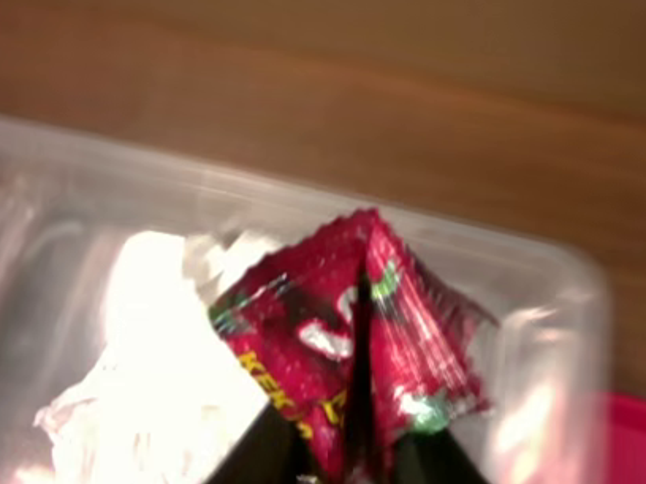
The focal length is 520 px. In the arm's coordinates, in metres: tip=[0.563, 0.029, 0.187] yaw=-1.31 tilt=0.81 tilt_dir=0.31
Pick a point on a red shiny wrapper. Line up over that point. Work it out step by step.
Red shiny wrapper: at (344, 326)
Spot straight below the gripper: (349, 408)
Gap right in the picture ≈ 0.002 m
Gap up in the picture ≈ 0.010 m
Picture right, in the arm's axes = (cos(yaw), sin(yaw)) = (cos(-1.31), sin(-1.31)) = (0.258, -0.966)
Picture up, in the arm's axes = (-sin(yaw), cos(yaw)) = (0.966, 0.258)
Move = gap right × picture right + gap up × picture up = 0.002 × (0.258, -0.966) + 0.010 × (0.966, 0.258) = (0.010, 0.001) m
New position = tip + move = (0.563, 0.029) + (0.010, 0.001) = (0.573, 0.030) m
Length of the move = √(0.010² + 0.001²) = 0.010 m
Lined up already (within 0.02 m)? 0.010 < 0.02, so yes
